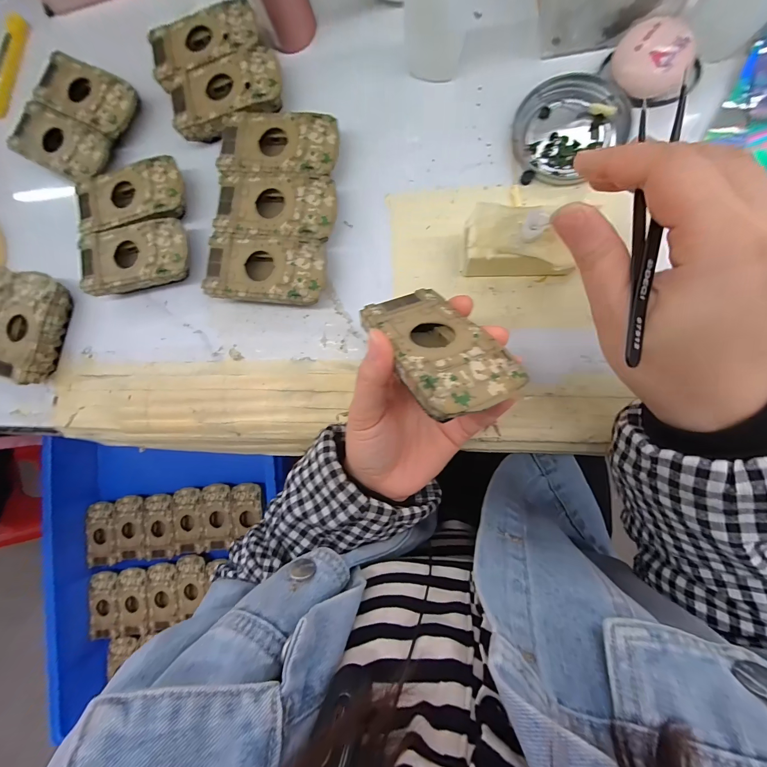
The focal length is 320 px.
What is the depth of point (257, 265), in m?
0.248
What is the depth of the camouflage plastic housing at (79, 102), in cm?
29.6
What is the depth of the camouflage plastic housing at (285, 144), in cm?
26.9
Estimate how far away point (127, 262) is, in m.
0.267
